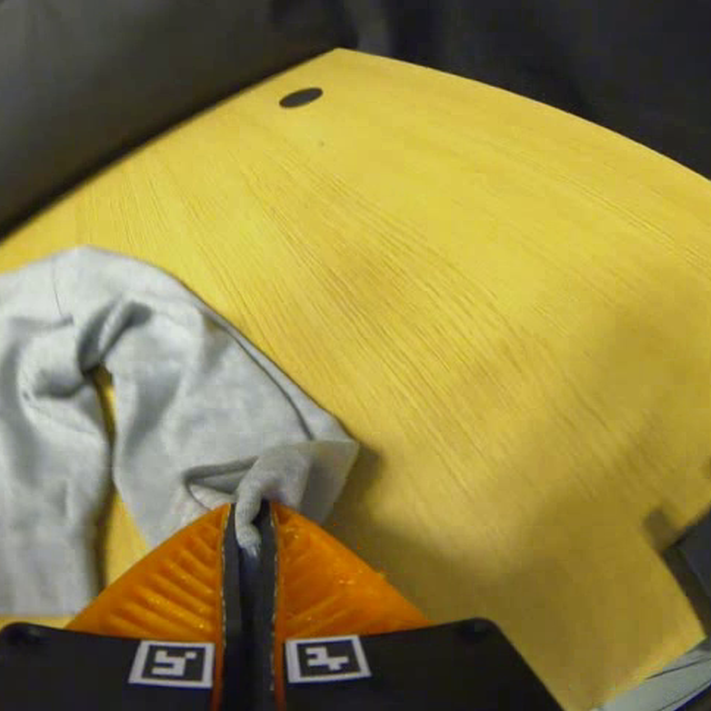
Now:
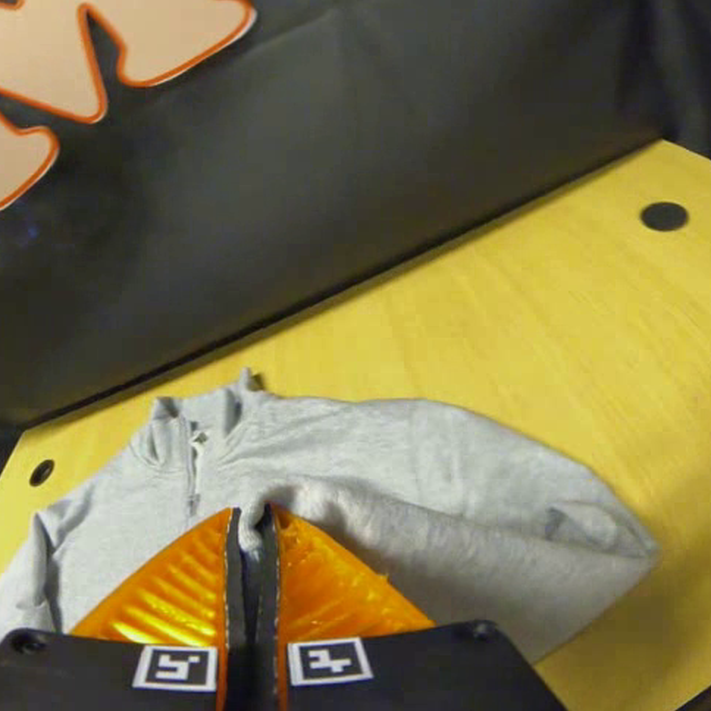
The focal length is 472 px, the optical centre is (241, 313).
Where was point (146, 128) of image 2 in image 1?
out of view
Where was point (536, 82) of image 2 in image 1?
[197, 13]
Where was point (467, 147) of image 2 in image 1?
[132, 73]
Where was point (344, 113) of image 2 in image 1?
[27, 61]
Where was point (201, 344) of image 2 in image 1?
out of view
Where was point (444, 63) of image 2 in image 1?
[109, 10]
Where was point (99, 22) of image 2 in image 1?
out of view
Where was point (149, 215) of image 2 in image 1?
out of view
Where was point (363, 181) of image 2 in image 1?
[45, 111]
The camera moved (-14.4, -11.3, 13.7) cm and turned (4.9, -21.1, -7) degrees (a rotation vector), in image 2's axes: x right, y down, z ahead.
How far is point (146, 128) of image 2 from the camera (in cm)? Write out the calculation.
In image 1: out of view, so can't triangulate
Depth ≈ 46.6 cm
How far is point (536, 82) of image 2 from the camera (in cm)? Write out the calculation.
In image 1: (197, 13)
Lens distortion: too large to triangulate
Depth ≈ 40.0 cm
